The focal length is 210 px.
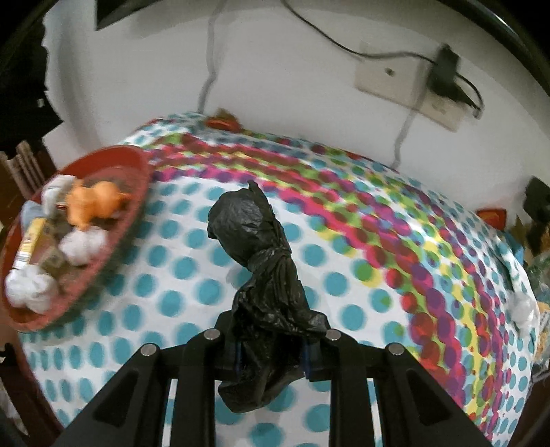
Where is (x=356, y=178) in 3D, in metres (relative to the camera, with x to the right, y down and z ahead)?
(0.123, -0.085, 0.278)

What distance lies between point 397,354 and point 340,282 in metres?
0.12

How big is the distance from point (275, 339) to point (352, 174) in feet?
0.88

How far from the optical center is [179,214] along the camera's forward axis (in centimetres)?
22.3

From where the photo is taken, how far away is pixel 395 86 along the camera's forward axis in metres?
0.20

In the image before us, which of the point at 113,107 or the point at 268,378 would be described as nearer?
the point at 268,378

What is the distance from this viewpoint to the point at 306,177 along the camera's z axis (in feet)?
0.89

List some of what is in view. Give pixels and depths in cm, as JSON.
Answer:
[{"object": "polka-dot cloth", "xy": [361, 275], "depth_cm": 18.5}]

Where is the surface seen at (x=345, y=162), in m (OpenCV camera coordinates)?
(0.116, -0.117, 0.302)

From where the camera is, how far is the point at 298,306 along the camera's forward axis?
0.09 metres

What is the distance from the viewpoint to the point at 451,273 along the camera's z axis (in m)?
0.18

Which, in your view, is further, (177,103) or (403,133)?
(177,103)

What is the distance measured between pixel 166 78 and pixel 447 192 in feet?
2.00

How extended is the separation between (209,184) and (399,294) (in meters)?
0.25

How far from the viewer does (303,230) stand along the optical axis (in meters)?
0.22

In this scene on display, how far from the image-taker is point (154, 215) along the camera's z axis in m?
0.22

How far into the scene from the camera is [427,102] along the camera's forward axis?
0.19 m
